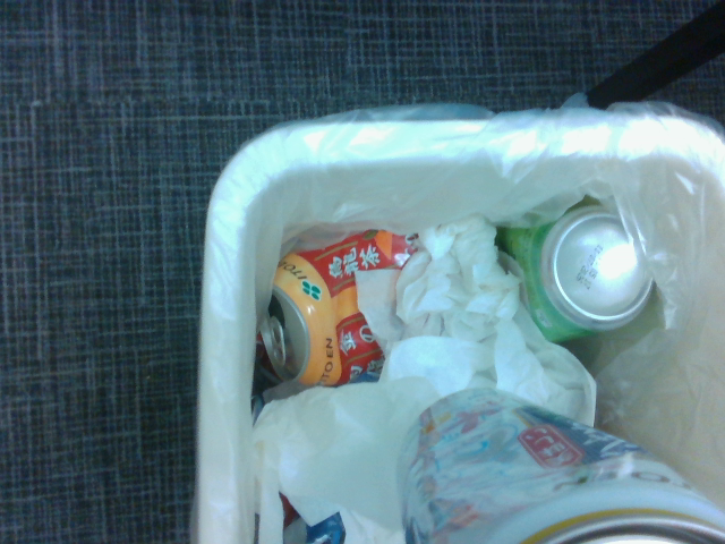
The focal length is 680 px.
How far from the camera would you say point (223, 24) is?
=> 35.1 cm
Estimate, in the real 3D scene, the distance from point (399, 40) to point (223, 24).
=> 9.1 cm
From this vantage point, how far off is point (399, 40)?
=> 36.8 cm
